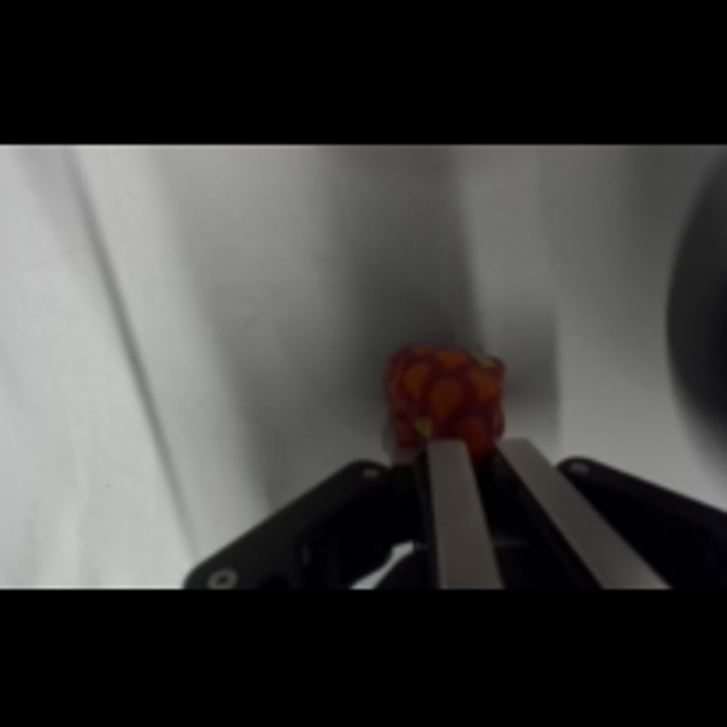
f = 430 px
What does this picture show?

A black gripper with two silvery strips is at a small red and orange patterned object on a pale surface, with a dark curved shape at the right edge.

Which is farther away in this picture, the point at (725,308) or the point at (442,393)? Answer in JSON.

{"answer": "point at (725,308)"}

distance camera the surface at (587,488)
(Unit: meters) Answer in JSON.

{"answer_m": 0.102}

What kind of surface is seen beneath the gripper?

It is a plain white surface that looks like cloth, with creases and shadows.

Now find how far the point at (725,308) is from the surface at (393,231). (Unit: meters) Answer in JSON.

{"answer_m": 0.140}

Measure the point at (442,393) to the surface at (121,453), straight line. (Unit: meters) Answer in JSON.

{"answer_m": 0.144}

